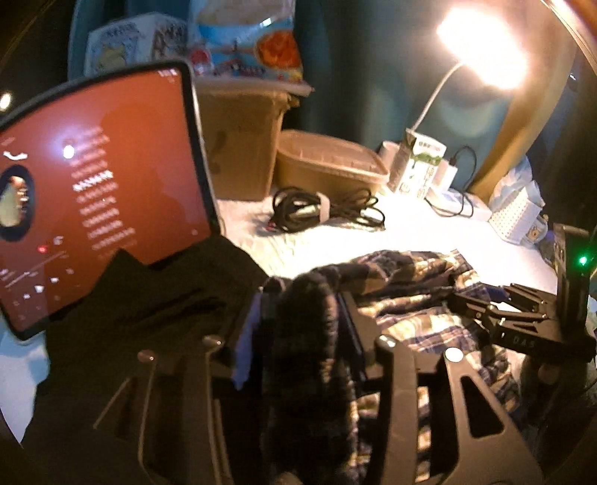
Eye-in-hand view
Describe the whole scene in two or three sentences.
Dark gripper jaws reach in from the bottom of the view toward a black cloth item and a plaid fabric item on a white-covered table, with another dark mechanical device at the right. A tablet with a reddish-orange screen stands on the left, and behind the fabric are boxes or containers, a printed bag and a coiled black cable. A bright lamp at the upper right lights the table in front of dark curtains.
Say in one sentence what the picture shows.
The picture shows dark gripper jaws over black and plaid fabric on a lamp-lit table, with a tablet, containers and a coiled cable around it.
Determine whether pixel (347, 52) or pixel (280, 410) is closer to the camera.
pixel (280, 410)
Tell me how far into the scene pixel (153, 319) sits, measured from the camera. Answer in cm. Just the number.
11.9
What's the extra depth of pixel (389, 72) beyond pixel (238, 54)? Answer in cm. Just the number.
5.0
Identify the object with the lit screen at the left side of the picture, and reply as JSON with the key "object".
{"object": "tablet"}
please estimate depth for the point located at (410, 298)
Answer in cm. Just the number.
15.4
